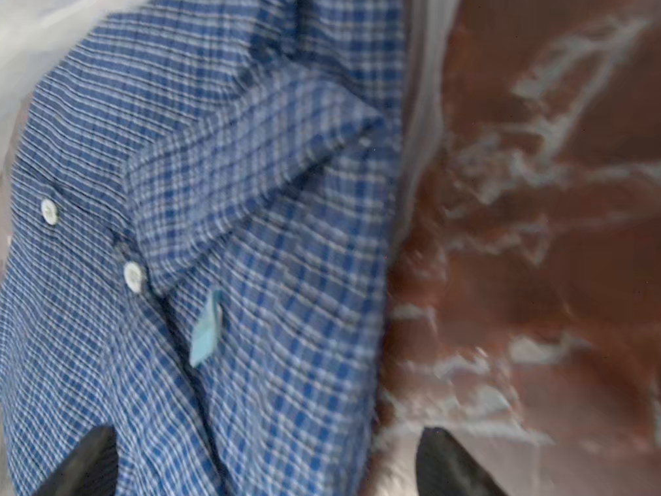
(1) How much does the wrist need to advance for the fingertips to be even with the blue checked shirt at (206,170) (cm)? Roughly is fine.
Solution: 9
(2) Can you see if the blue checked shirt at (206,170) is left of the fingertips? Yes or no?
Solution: yes
